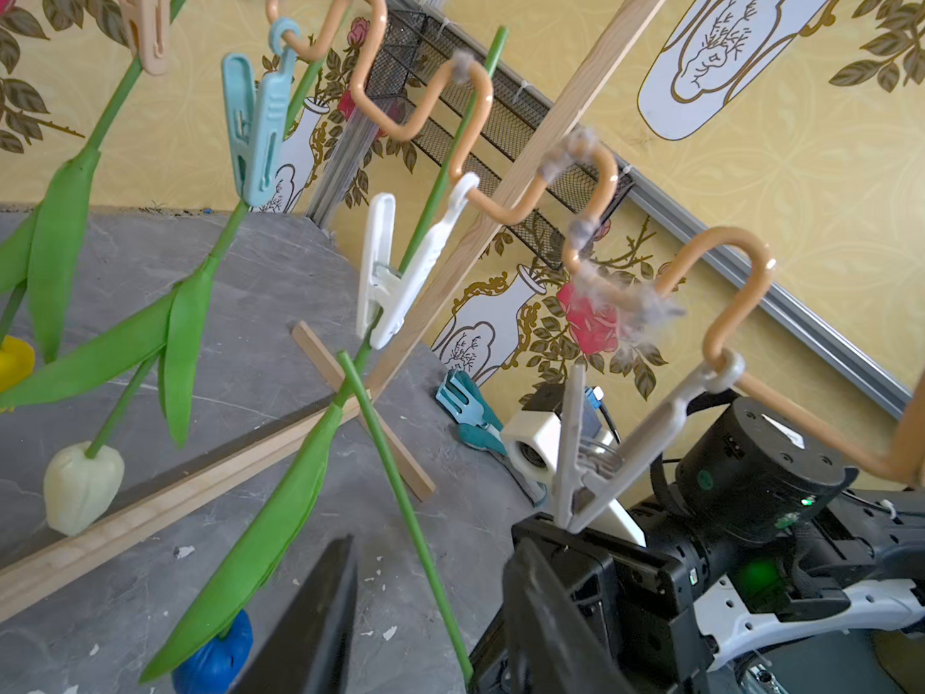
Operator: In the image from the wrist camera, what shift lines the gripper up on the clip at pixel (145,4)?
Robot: Left 0.118 metres; up 0.121 metres
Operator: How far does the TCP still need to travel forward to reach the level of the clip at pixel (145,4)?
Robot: About 0.154 metres
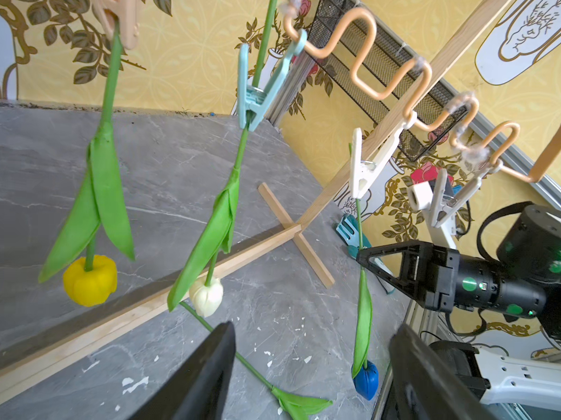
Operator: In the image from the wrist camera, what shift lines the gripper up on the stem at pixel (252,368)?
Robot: Left 0.080 metres; down 0.257 metres
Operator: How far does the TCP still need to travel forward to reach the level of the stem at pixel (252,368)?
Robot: About 0.135 metres
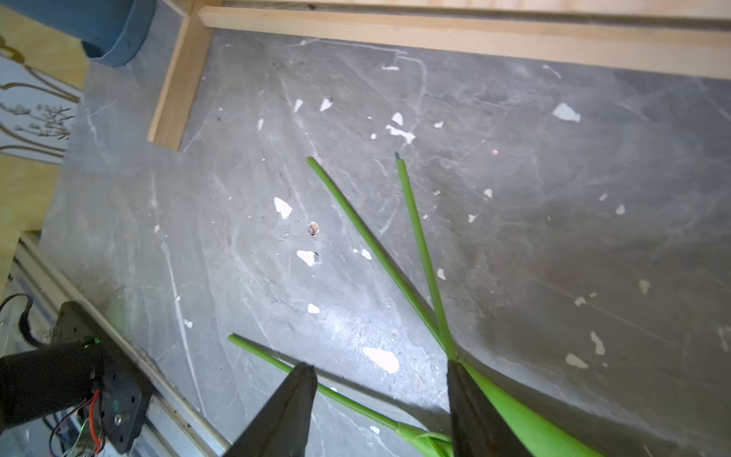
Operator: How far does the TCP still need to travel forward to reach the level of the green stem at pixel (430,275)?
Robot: About 0.077 metres
